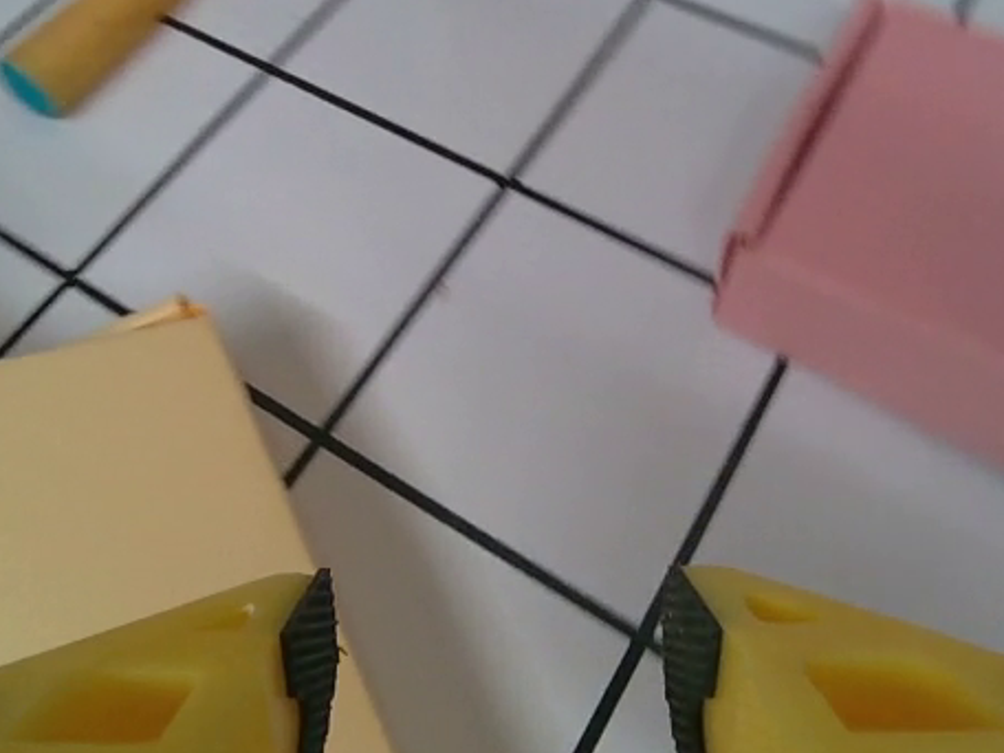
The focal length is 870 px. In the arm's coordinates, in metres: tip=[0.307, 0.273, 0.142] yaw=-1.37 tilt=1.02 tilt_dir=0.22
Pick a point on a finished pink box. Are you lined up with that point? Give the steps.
Finished pink box: pixel (956, 241)
Going straight down, the gripper lands at: (524, 732)
Gap right in the picture ≈ 0.112 m
Gap up in the picture ≈ 0.103 m
Picture right, in the arm's axes = (cos(yaw), sin(yaw)) = (cos(-1.37), sin(-1.37)) = (0.199, -0.980)
Picture up, in the arm's axes = (-sin(yaw), cos(yaw)) = (0.980, 0.199)
Move = gap right × picture right + gap up × picture up = 0.112 × (0.199, -0.980) + 0.103 × (0.980, 0.199) = (0.123, -0.089) m
Target = tip + move = (0.307, 0.273) + (0.123, -0.089) = (0.430, 0.184) m
Distance to move = √(0.123² + (-0.089)²) = 0.152 m
Lined up (within 0.02 m)? 0.152 ≥ 0.02, so no
